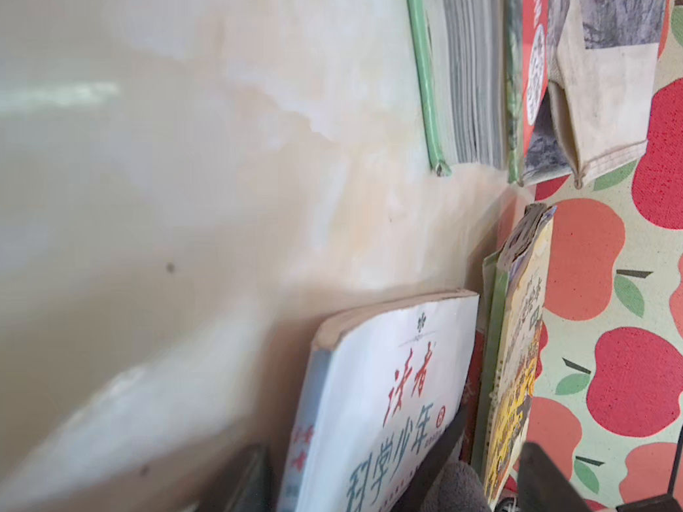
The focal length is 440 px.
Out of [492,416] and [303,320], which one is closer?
[303,320]

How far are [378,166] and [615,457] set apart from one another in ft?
2.654

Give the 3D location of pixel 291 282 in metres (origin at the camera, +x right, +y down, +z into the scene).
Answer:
(-0.011, 0.005, 0.105)

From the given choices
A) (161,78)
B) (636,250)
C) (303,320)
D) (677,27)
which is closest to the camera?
(161,78)

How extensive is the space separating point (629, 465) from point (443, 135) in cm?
78.8

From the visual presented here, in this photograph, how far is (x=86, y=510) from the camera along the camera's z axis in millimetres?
72

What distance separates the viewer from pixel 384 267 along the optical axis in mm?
151

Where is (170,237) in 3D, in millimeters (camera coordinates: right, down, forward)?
(-26, -3, 73)

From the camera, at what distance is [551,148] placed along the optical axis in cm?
32.3

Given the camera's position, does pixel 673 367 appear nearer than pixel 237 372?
No

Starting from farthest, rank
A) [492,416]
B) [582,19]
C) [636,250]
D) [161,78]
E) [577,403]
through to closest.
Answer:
1. [577,403]
2. [636,250]
3. [582,19]
4. [492,416]
5. [161,78]

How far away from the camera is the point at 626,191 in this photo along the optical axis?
1.854 ft

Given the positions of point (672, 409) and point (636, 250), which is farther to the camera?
point (672, 409)

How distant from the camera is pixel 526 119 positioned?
158mm

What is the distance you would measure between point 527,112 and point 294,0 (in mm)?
111

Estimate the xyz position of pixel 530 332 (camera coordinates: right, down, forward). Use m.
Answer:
(0.179, 0.066, 0.400)

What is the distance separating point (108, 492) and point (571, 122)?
0.326 meters

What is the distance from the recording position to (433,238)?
195 millimetres

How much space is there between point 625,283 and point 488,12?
626 millimetres

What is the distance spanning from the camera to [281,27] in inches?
3.24

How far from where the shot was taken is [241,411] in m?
0.099

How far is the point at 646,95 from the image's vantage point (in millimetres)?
368

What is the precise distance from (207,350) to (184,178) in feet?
0.100
